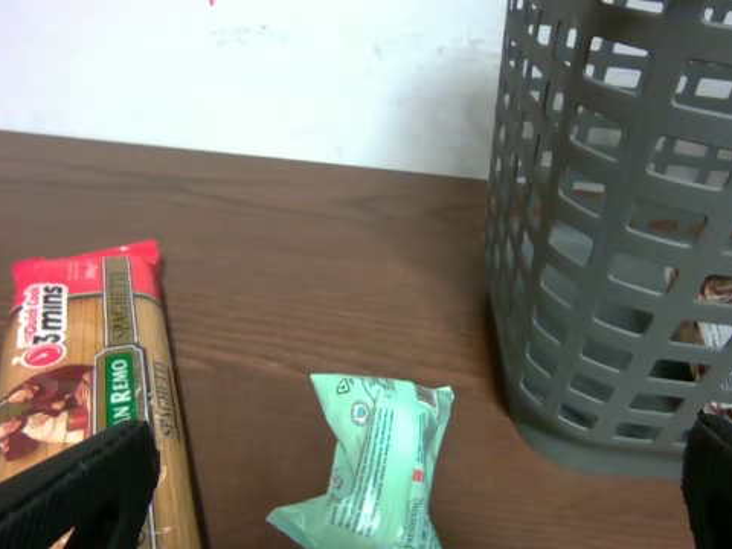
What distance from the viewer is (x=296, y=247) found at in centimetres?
44.5

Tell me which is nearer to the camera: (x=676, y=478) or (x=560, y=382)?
(x=676, y=478)

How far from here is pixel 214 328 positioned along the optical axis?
35.1 centimetres

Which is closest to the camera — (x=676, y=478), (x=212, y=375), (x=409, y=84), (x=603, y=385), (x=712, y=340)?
(x=676, y=478)

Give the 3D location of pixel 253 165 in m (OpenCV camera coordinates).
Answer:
(-0.130, -0.127, 0.586)

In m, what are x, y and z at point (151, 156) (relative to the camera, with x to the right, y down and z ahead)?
(-0.247, -0.137, 0.584)

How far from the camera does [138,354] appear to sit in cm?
28.7

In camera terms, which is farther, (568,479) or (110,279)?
(110,279)

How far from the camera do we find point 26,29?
21.76 inches

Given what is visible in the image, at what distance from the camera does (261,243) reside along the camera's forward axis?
448 millimetres

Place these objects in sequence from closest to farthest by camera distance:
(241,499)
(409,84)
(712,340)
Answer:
(712,340) → (241,499) → (409,84)

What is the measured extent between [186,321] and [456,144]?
0.38 meters

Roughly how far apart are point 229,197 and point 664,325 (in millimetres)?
429

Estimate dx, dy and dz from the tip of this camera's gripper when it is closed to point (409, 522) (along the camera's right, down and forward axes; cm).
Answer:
(1.4, 7.0, 11.0)

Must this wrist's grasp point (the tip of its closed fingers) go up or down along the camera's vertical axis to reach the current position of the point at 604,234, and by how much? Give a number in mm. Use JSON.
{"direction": "up", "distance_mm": 49}

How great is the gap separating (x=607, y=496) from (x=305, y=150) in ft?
1.58

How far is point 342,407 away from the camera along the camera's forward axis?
0.26 meters

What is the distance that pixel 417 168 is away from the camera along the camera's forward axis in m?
0.60

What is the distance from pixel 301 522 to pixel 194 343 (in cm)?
16.9

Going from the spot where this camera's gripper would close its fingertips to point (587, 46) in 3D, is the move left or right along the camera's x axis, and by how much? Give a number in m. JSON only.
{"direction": "right", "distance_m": 0.070}

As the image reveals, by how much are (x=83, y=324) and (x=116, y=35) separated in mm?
396

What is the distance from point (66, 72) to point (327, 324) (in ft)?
1.51

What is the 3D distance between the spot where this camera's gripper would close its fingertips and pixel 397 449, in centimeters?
14.1

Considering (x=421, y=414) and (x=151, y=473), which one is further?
(x=421, y=414)

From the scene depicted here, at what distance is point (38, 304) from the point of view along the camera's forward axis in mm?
308

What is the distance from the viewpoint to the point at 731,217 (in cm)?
15.2

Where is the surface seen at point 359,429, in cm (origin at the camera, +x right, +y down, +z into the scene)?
(-0.3, 7.9, 25.2)
